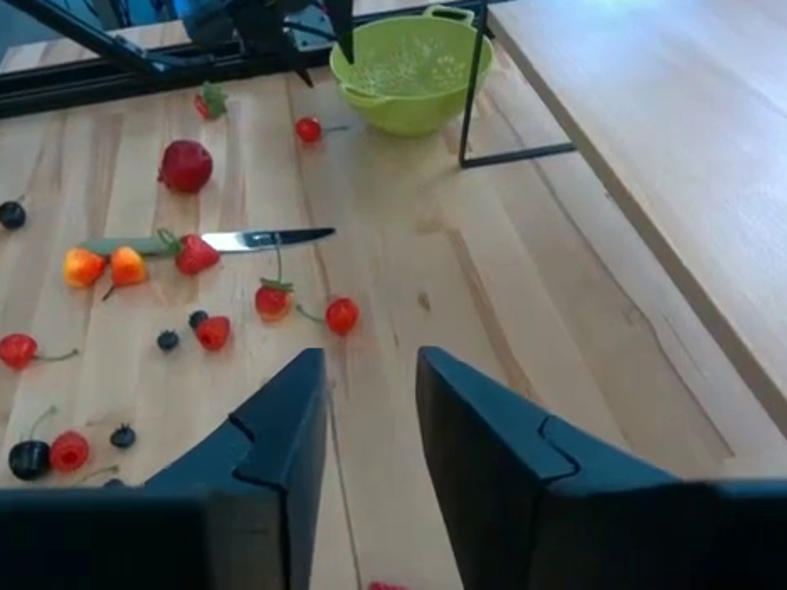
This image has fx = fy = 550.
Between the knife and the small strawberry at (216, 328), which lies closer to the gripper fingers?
the small strawberry
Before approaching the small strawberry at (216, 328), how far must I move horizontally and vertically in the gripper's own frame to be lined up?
left 3.6 inches; down 4.3 inches
